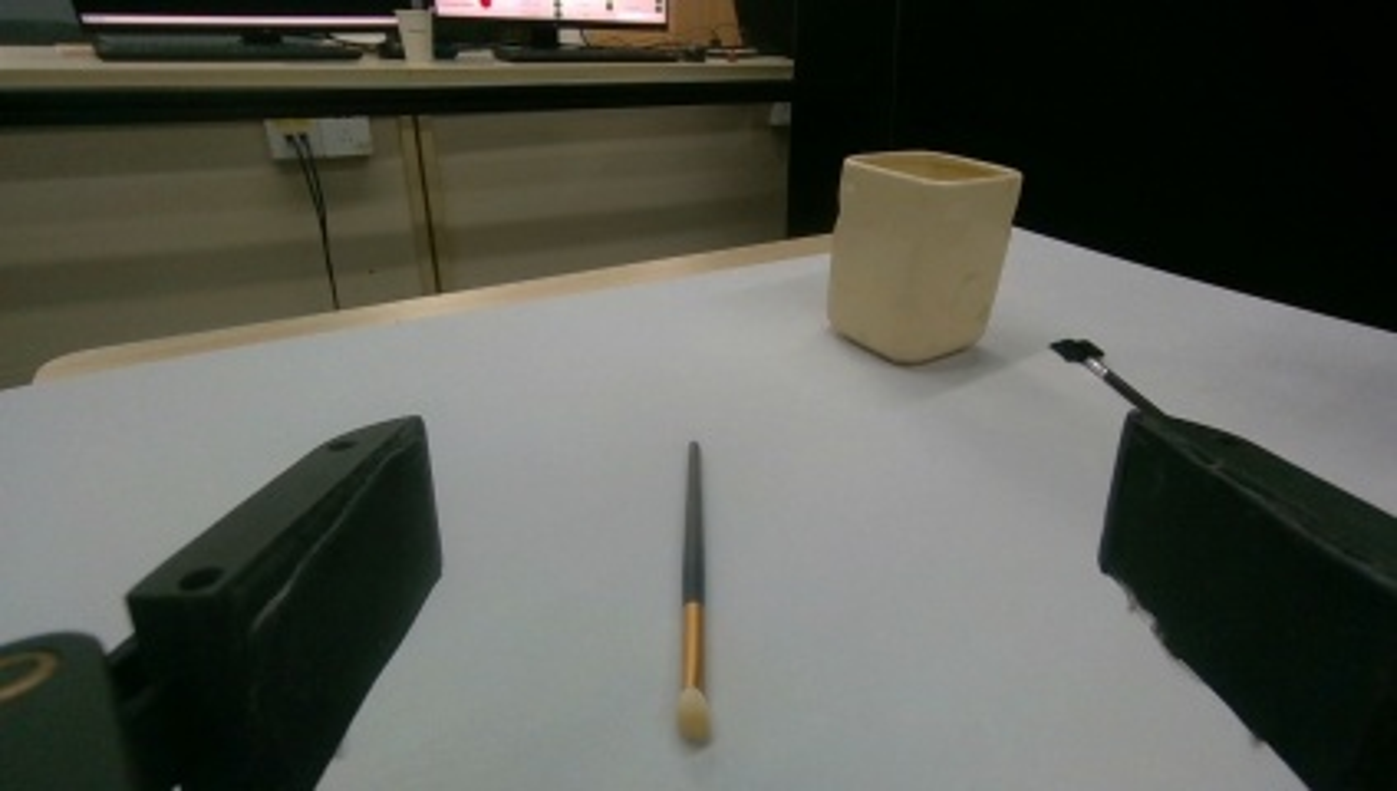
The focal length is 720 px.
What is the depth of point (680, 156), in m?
1.76
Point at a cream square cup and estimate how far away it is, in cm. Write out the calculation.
Location: (920, 252)
Edges: (830, 245), (1000, 269)
Size in the image = √((1000 - 830)² + (269 - 245)²) = 172 px
Real size ≈ 10.0 cm
Depth = focal length · real size / size in the image = 720 · 10.0 / 172 = 41.9 cm
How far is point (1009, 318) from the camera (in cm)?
50.9
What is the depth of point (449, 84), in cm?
110.3
